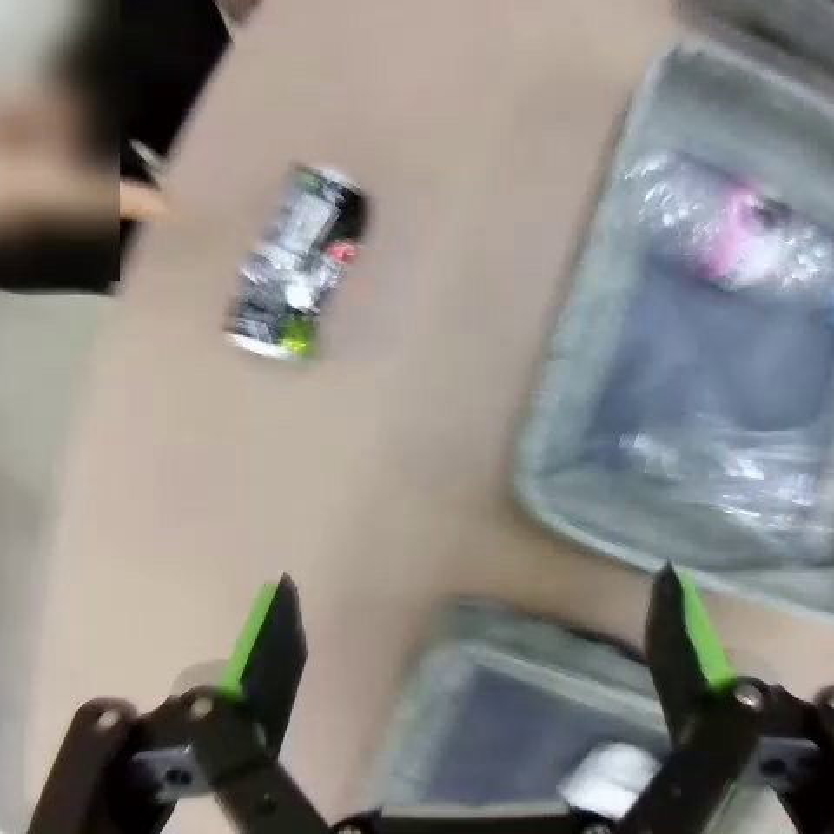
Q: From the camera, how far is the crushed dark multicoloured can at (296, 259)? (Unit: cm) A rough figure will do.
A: Roughly 34 centimeters from the viewpoint.
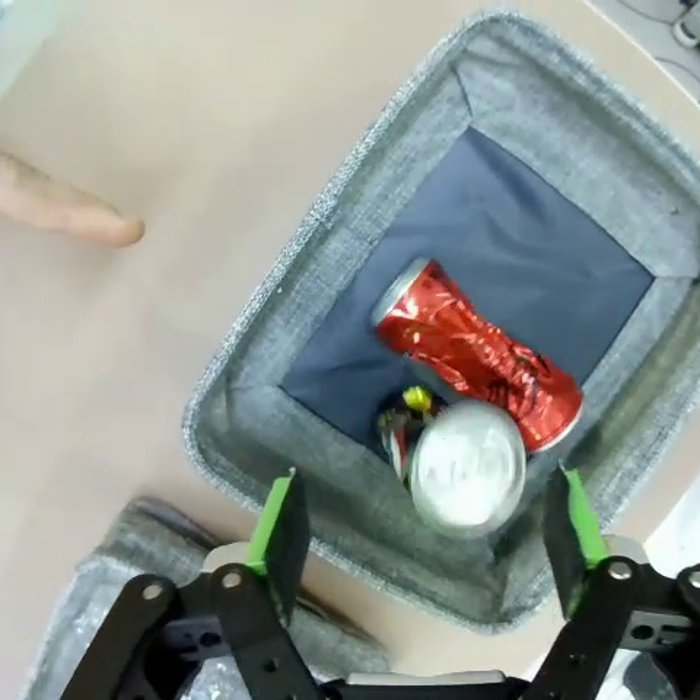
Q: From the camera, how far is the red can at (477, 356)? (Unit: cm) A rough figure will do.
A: Roughly 30 centimeters from the viewpoint.
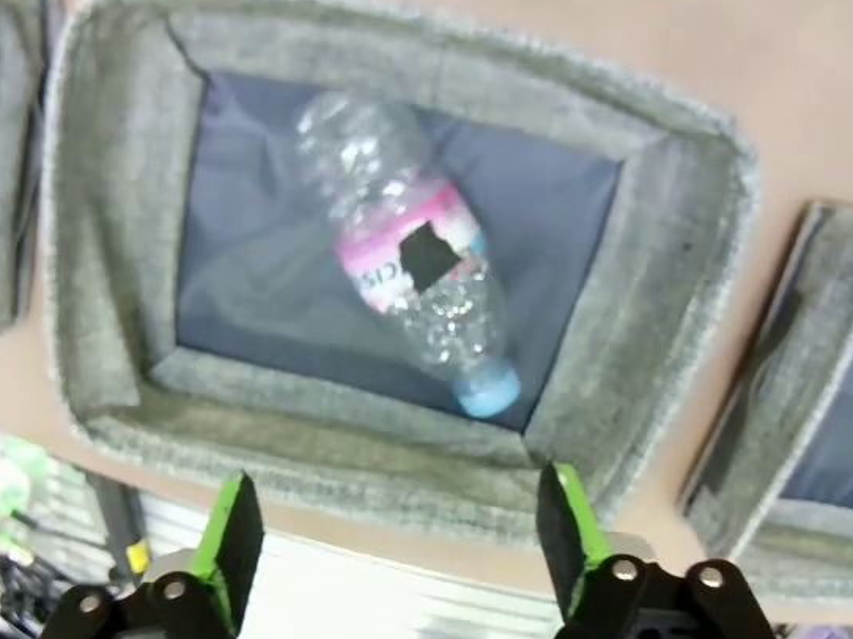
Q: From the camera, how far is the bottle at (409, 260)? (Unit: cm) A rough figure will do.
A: Roughly 24 centimeters from the viewpoint.
